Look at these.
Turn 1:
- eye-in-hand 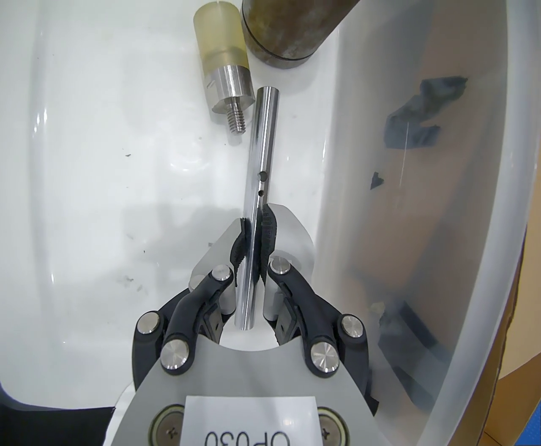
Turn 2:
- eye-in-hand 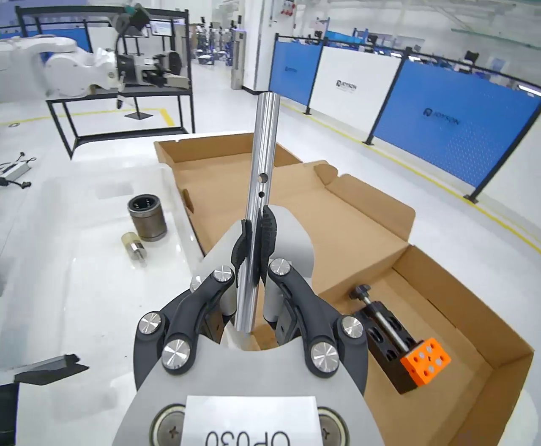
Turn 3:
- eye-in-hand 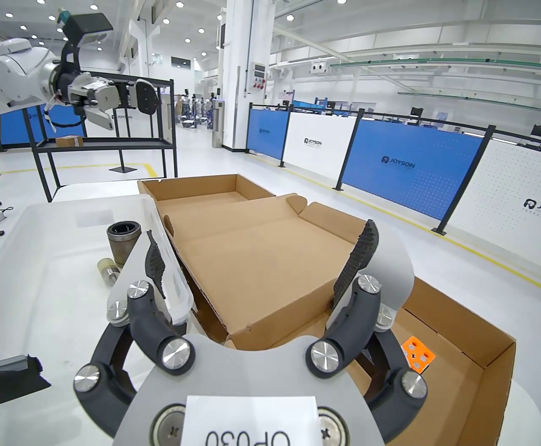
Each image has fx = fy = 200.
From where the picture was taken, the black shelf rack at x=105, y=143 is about 51.7in away.
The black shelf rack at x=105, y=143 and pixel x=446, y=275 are 110.0in apart.
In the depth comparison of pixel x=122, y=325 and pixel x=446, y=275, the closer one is pixel x=122, y=325.
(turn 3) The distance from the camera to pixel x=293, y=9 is 173.5in.
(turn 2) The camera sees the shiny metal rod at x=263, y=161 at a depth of 4.7in.
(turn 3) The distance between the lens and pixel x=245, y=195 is 27.3in.
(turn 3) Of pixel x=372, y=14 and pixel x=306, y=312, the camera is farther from pixel x=372, y=14.
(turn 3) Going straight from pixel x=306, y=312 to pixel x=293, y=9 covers 254.1in.
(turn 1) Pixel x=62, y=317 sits 4.7in from the camera.
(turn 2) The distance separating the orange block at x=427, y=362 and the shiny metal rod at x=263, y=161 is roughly 11.5in.
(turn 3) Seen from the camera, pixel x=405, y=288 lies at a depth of 3.1in.
